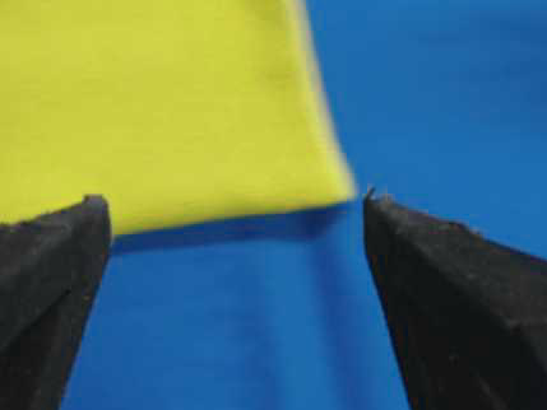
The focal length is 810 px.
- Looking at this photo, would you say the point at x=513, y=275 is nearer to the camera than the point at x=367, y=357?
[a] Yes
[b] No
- [a] Yes
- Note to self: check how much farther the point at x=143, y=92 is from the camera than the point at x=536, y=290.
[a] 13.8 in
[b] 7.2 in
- [b] 7.2 in
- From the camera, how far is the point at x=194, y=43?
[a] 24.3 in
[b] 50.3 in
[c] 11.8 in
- [c] 11.8 in
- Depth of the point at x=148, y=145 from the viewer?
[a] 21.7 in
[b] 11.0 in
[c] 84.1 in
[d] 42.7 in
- [b] 11.0 in
